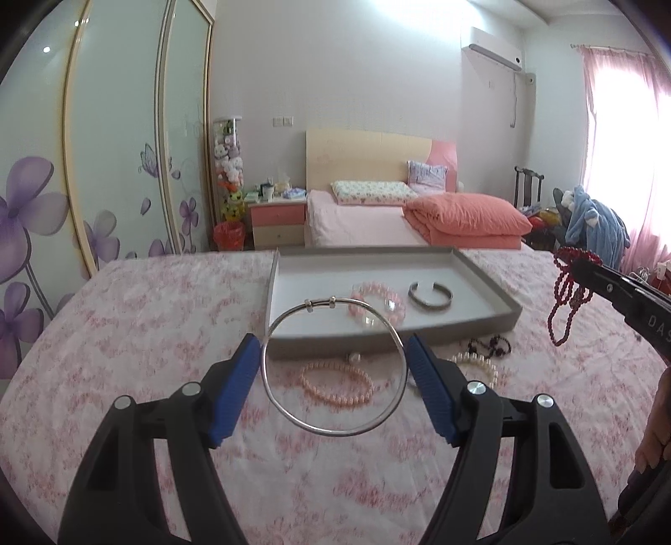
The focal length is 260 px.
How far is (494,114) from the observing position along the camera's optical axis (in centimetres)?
208.6

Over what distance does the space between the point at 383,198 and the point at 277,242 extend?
92.8cm

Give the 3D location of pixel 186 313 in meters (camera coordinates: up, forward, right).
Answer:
(-0.055, 0.311, -0.204)

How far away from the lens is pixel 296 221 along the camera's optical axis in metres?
2.038

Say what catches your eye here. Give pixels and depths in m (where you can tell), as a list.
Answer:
- floral bedspread (168, 319): 0.296 m
- grey tray (495, 289): 0.339 m
- thin silver bangle (336, 432)

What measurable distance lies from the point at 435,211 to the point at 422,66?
1805mm

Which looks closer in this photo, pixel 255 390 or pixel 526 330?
pixel 255 390

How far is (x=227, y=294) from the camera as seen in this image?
0.356 m

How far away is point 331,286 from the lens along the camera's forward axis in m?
0.382

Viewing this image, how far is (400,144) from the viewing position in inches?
83.52

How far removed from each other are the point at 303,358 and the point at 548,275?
55.8cm

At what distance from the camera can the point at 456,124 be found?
2.129 meters

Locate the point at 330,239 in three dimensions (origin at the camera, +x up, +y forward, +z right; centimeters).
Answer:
(17.9, 134.7, -2.2)

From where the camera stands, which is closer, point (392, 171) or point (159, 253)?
point (159, 253)

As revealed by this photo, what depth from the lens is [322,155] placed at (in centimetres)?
208.5

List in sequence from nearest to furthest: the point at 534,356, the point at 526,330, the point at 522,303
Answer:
the point at 534,356 < the point at 526,330 < the point at 522,303

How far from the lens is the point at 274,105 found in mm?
1864

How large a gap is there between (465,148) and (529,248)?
147.7cm
